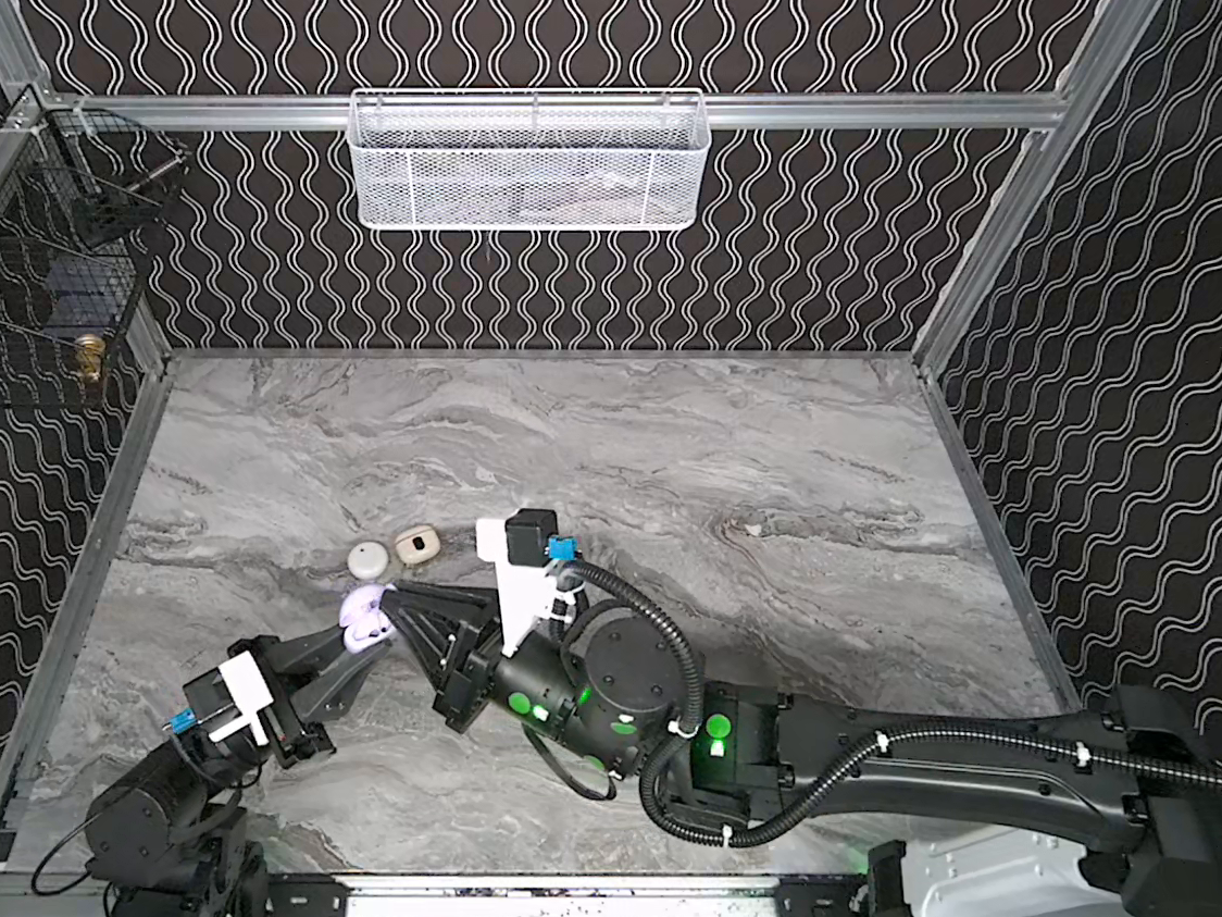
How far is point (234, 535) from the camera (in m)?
1.036
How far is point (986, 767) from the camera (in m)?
0.447
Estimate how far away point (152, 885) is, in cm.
53.3
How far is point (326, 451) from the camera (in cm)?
111.9
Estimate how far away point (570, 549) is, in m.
0.512
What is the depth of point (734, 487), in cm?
108.5
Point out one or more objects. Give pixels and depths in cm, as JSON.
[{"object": "brass object in basket", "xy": [89, 345], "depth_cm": 83.4}]
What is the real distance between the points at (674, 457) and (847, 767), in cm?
68.3
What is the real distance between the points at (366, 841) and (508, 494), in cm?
44.5
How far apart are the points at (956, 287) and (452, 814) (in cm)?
97.6
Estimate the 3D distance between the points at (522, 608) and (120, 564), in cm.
68.7
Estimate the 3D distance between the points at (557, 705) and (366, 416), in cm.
71.3
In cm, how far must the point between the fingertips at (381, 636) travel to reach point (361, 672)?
3.3
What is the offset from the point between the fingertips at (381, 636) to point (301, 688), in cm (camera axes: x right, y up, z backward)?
-5.3, -3.0, 2.8
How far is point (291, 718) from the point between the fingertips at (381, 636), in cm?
8.4
